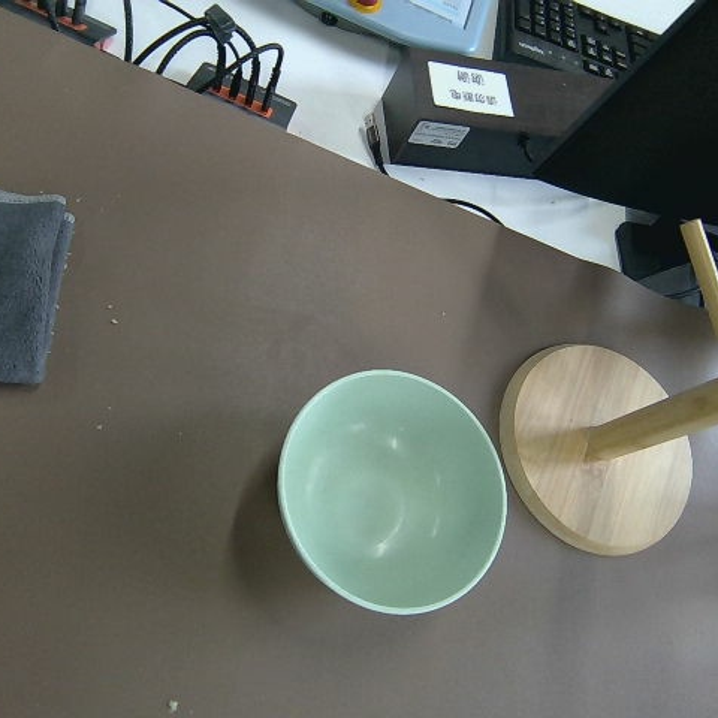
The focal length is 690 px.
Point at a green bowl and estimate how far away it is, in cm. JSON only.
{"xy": [392, 492], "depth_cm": 42.4}
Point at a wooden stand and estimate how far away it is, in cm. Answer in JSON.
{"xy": [594, 445], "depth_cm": 47.2}
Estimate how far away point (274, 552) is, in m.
0.405
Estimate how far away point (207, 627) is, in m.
0.381
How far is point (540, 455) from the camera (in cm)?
46.4
